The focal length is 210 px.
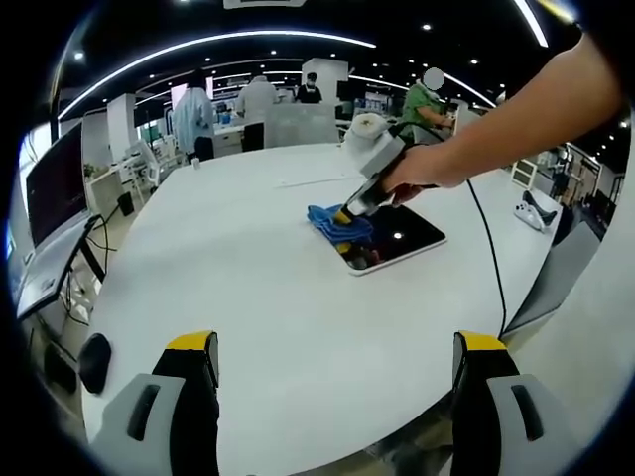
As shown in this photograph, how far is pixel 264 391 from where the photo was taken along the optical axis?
0.17m

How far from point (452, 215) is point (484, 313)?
0.32 m

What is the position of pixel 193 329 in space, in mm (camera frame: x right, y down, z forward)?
(-177, 112, 214)

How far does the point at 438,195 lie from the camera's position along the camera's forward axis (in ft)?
1.94

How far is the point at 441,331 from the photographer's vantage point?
22.8 centimetres

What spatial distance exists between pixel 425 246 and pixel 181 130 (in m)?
2.58

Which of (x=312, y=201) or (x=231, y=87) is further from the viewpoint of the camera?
(x=231, y=87)

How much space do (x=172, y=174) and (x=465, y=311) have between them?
47.75 inches

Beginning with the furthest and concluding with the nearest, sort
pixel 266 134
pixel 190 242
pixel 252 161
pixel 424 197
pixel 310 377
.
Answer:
pixel 266 134
pixel 252 161
pixel 424 197
pixel 190 242
pixel 310 377

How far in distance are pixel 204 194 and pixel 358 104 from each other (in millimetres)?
4876

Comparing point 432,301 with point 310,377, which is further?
point 432,301

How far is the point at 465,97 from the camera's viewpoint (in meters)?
4.02

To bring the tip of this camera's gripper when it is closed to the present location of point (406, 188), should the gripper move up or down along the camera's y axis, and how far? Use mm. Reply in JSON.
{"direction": "up", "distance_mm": 134}

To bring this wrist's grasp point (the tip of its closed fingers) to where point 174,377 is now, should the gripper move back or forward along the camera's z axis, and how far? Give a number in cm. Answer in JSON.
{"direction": "back", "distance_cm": 7.0}

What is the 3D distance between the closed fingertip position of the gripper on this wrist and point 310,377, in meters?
0.11

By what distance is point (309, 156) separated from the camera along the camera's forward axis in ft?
2.90

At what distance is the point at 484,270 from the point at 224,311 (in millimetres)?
445

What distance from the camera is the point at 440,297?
0.897 feet

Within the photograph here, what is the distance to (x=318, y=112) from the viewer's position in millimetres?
1146

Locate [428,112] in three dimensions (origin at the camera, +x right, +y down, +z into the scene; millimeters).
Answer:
(832, -1110, 1380)

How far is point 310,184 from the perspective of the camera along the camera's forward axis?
593mm

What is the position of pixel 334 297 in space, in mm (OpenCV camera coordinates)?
(7, 72, 277)

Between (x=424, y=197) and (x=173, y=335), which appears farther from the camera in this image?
(x=424, y=197)

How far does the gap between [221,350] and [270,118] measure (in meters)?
1.24

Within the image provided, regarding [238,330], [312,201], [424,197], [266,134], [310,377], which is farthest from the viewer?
[266,134]

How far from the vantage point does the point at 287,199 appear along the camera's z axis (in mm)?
511

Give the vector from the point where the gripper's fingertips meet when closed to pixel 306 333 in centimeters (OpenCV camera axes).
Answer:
(-2.6, 5.6, 10.6)
